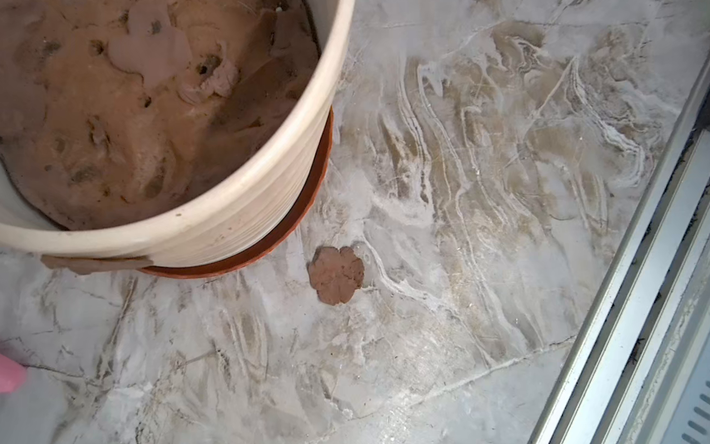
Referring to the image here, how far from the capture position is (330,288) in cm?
29.1

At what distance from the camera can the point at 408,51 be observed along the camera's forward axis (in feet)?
1.109

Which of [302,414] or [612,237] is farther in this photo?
[612,237]

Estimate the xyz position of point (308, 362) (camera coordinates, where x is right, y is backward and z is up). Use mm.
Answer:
(-37, -281, -103)

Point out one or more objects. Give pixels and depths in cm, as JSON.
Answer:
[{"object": "big brown soil mound", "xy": [134, 75], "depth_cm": 17.8}]

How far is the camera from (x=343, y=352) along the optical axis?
0.945 ft

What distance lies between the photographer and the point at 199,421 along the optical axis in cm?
25.7

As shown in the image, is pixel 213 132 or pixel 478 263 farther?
pixel 478 263

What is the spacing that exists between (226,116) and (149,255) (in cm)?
8.4

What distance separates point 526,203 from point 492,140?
0.181ft

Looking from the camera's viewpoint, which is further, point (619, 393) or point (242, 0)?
point (619, 393)

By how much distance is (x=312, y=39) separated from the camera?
0.210 m

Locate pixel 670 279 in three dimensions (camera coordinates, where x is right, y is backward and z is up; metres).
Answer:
(0.251, -0.352, -0.047)

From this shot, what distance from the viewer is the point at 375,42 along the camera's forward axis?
33.4 cm

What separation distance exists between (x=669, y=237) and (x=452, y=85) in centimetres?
21.2

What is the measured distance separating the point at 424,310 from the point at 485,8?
24.4 centimetres

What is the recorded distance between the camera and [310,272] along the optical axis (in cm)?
29.1

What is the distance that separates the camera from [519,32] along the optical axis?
1.182ft
